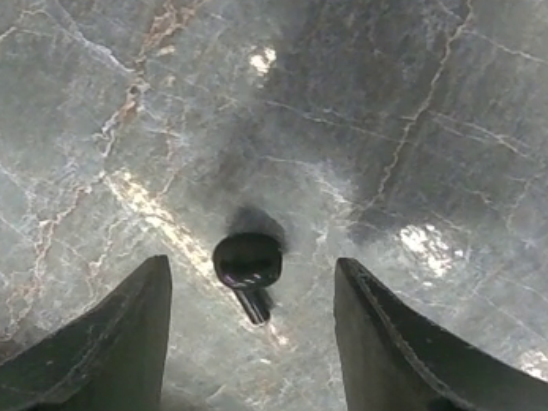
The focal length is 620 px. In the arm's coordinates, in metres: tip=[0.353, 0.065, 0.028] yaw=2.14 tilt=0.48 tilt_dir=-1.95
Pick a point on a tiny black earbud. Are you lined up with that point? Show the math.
Tiny black earbud: at (248, 260)
Where the gripper would land: (269, 238)
Offset right in the image ~ -0.004 m
Offset up in the image ~ -0.005 m
Image right, in the arm's axes = (cos(yaw), sin(yaw)) = (cos(2.14), sin(2.14)) = (-0.539, 0.842)
Image up, in the arm's axes = (-sin(yaw), cos(yaw)) = (-0.842, -0.539)
Move = offset right * image right + offset up * image up = -0.004 * (-0.539, 0.842) + (-0.005) * (-0.842, -0.539) = (0.006, -0.001) m
New position = tip + move = (0.353, 0.065) + (0.006, -0.001) = (0.359, 0.064) m
Distance to move = sqrt(0.006**2 + (-0.001)**2) = 0.006 m
Lined up (within 0.02 m)? 0.006 < 0.02, so yes
